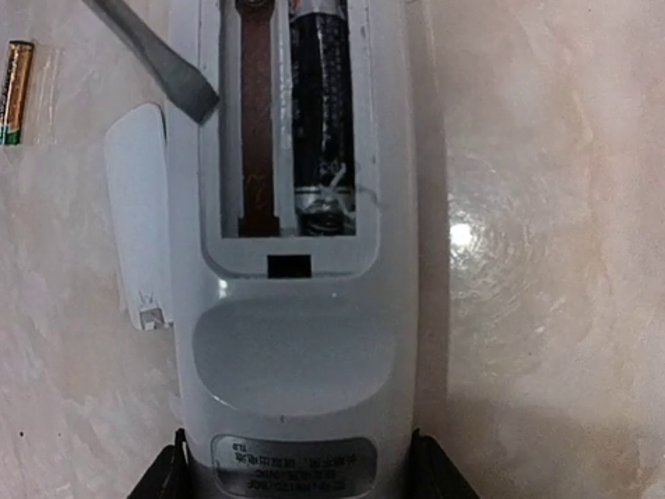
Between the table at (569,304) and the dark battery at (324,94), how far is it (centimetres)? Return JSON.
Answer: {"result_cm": 5.7}
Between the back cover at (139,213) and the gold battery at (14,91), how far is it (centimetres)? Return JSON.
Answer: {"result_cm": 9.4}
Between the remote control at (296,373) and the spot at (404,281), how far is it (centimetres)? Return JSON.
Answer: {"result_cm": 2.3}
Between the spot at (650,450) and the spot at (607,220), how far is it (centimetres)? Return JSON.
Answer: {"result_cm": 4.6}
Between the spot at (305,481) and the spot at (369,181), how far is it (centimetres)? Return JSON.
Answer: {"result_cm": 5.2}
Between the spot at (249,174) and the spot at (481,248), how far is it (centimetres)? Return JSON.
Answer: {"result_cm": 4.5}
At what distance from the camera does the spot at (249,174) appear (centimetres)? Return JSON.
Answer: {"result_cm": 7.9}
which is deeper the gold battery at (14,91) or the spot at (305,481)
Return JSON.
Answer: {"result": "gold battery at (14,91)"}
